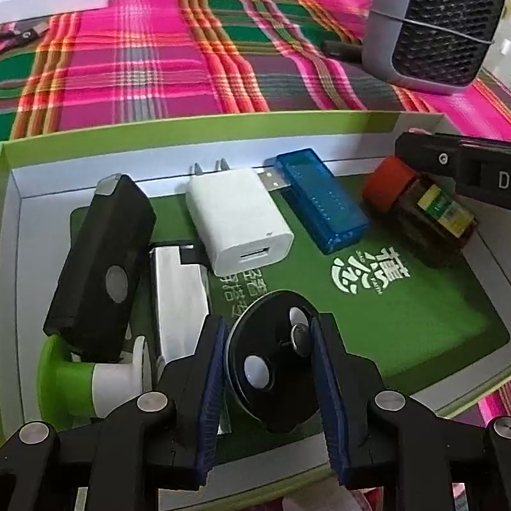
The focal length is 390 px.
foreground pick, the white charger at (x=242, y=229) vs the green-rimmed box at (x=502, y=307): The white charger
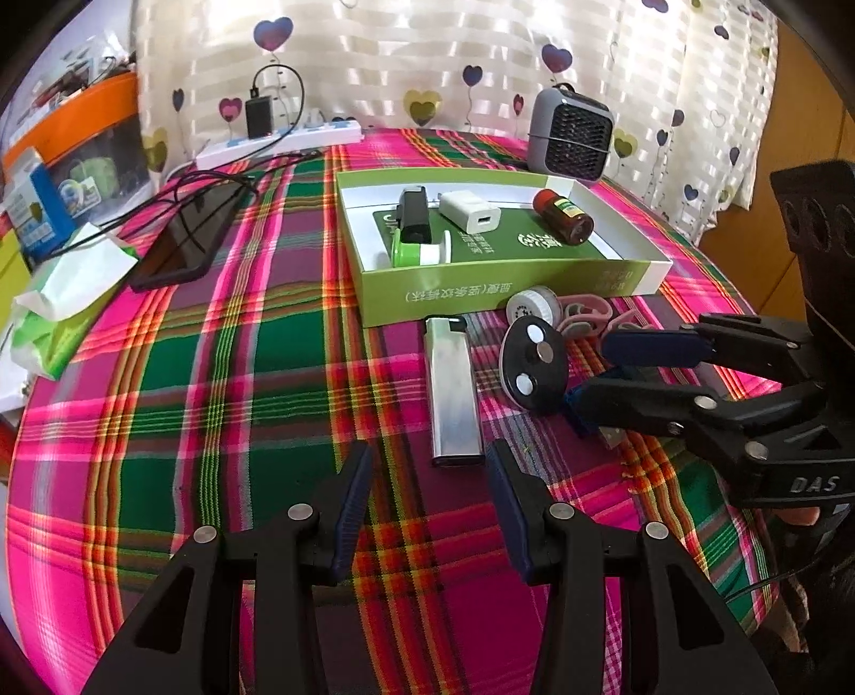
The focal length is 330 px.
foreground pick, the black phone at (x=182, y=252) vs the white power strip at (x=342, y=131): The black phone
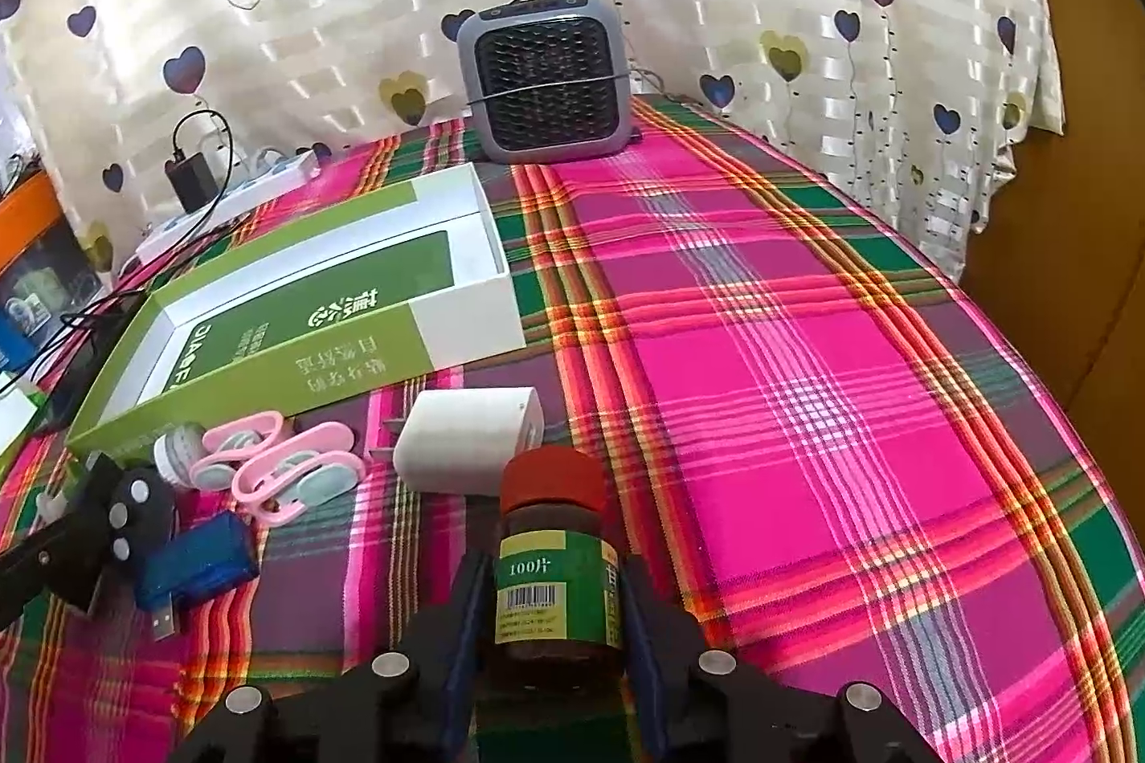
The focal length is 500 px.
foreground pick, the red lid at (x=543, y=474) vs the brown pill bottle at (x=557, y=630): The brown pill bottle
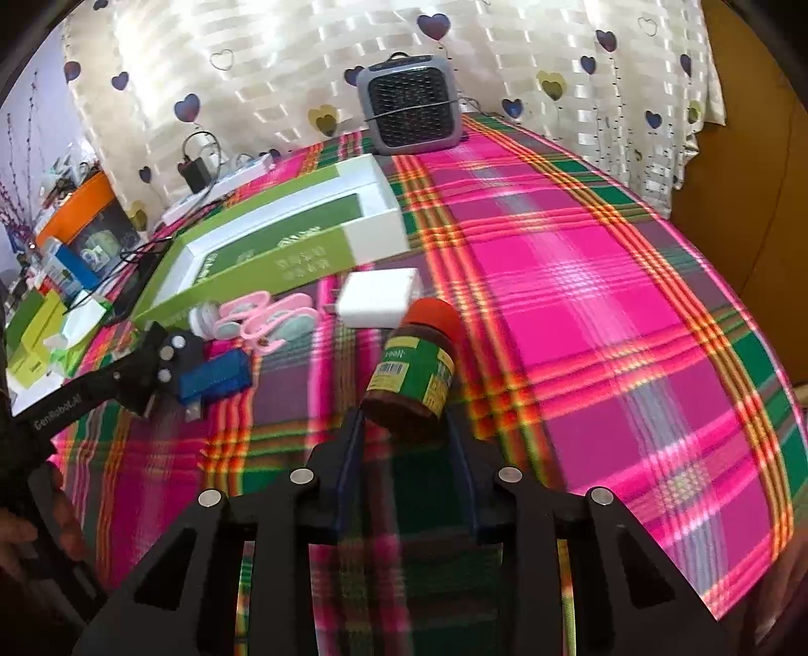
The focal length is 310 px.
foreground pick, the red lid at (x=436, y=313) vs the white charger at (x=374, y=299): The red lid
